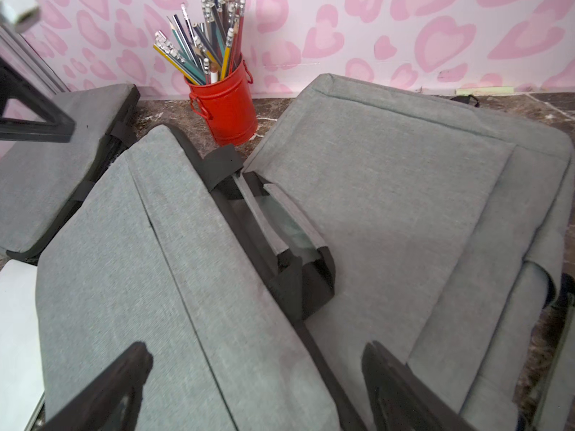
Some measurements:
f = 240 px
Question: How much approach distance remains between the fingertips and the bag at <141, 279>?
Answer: The forward offset of the bag at <141, 279> from the gripper's fingertips along the tool axis is 12.2 cm.

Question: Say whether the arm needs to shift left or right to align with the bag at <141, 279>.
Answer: In the photo, the bag at <141, 279> is found to the left of the gripper.

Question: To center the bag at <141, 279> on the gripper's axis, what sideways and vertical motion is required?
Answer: Aligning the claw with the bag at <141, 279> in the gripper's frame takes 11.1 cm to the left and 6.9 cm down.

